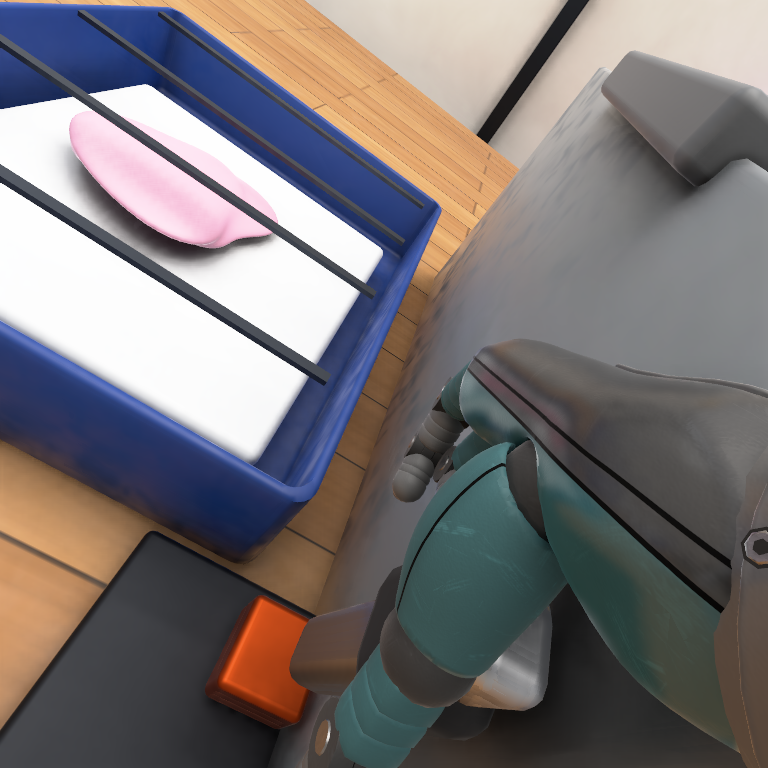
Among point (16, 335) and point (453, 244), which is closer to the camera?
point (16, 335)

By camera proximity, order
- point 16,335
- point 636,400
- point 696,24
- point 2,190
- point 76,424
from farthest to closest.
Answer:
point 696,24, point 2,190, point 76,424, point 16,335, point 636,400

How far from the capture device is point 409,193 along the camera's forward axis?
2.188ft

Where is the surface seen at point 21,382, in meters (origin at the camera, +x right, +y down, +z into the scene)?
(-0.216, -0.001, 0.274)

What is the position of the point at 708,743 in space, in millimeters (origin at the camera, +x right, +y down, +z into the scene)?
(68, 75, 96)

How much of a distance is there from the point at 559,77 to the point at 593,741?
2.18m

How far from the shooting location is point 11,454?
32.5 cm

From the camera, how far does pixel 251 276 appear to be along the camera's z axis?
499mm

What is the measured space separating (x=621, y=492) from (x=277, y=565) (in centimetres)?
36.0

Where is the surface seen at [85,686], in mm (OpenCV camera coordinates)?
(-166, 169, 257)

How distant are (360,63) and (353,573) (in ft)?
5.48

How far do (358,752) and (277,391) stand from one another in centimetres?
34.0

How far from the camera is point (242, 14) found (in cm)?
118.2

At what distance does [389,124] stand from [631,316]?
1265mm

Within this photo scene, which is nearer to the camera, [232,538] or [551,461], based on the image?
[551,461]

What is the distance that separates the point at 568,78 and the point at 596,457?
2185mm

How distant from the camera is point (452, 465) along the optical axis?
172mm

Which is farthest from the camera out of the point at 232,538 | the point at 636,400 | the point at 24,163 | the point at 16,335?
the point at 24,163

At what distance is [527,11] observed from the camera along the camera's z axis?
168.4 cm

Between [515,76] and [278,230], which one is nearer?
[278,230]

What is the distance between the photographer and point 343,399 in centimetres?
37.8

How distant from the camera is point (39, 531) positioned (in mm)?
307

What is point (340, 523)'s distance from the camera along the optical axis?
430mm
